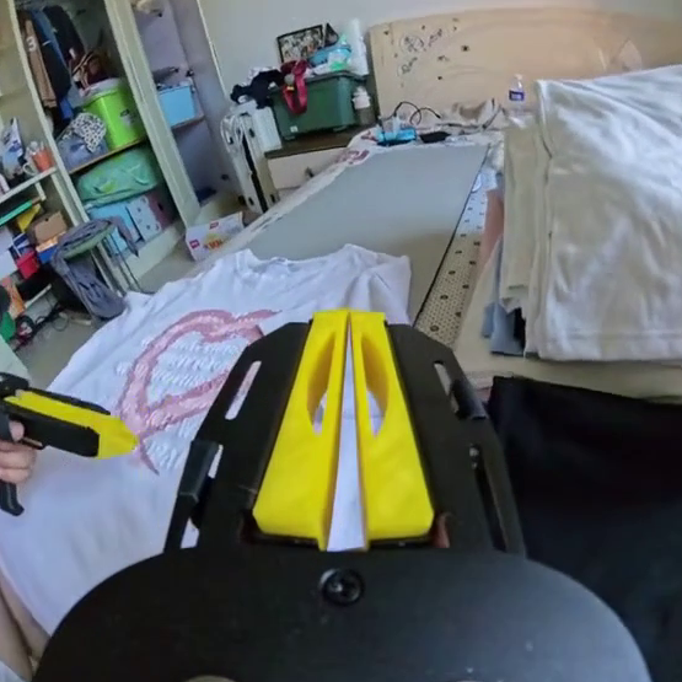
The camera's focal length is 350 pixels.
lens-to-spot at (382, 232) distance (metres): 1.3
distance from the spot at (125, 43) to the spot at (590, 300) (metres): 5.3
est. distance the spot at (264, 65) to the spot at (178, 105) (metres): 1.5
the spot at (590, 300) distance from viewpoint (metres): 0.4
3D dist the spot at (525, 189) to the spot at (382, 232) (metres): 0.7
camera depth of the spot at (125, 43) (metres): 2.9
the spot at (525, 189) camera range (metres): 0.6
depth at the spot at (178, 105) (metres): 4.2
